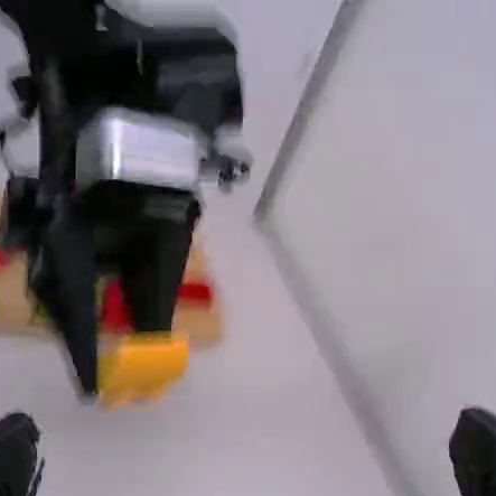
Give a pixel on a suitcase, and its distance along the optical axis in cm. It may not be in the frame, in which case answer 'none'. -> none
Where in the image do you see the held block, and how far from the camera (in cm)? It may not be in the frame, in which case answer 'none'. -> x=144, y=367, 17.8 cm
